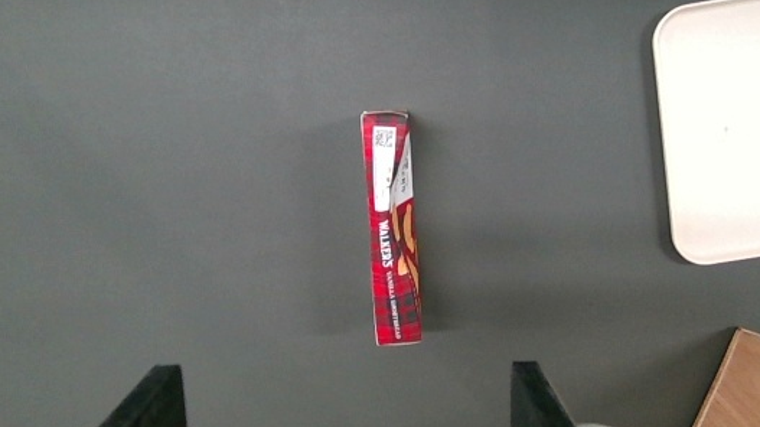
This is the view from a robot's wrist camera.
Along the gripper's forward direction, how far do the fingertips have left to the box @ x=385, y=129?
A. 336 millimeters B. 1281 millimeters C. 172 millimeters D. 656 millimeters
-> A
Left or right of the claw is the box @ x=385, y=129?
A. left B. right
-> B
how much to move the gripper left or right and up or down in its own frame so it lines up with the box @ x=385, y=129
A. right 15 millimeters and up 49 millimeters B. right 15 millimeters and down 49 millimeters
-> A
